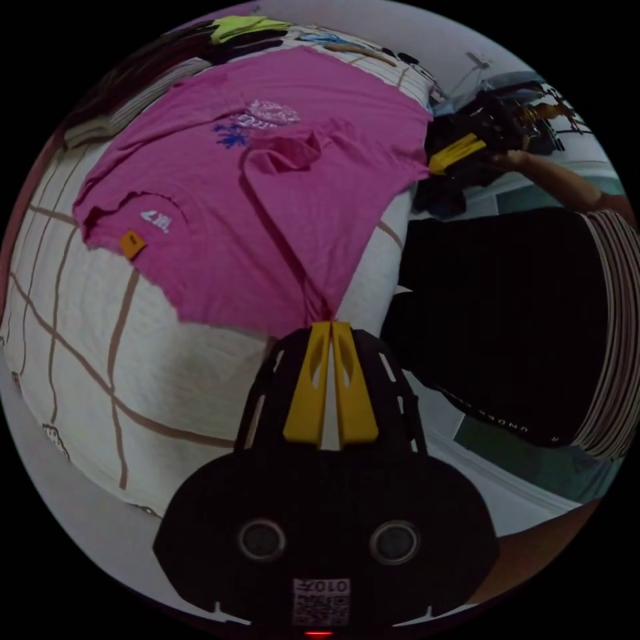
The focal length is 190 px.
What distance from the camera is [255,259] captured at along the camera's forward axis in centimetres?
19.9

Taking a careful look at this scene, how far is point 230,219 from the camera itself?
0.185 meters

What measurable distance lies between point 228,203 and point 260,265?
9.4 centimetres

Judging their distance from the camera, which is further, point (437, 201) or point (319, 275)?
point (437, 201)

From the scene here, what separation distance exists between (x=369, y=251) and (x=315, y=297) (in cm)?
11.0

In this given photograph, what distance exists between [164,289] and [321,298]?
0.187 metres

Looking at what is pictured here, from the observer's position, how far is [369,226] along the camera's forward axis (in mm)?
238

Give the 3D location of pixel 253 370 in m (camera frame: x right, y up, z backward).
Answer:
(-0.083, -0.053, -0.214)

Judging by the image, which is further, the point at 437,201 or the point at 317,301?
the point at 437,201

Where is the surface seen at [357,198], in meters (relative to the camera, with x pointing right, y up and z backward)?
(0.051, 0.185, -0.231)

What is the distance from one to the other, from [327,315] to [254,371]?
0.112 metres

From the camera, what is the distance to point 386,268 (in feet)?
0.883

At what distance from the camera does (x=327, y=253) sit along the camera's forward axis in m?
0.223

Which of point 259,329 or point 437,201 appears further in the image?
point 437,201

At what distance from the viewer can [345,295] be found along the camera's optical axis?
0.244 metres

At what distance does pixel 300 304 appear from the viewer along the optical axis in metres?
0.220

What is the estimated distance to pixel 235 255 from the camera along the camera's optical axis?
0.629 feet

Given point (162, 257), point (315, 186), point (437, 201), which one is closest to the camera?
point (162, 257)

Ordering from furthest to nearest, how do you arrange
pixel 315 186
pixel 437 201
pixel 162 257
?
pixel 437 201
pixel 315 186
pixel 162 257

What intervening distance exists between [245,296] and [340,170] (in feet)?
0.752

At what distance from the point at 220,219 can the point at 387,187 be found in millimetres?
255

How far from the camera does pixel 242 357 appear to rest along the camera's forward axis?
0.681ft

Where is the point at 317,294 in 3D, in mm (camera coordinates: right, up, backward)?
(-6, 39, -222)
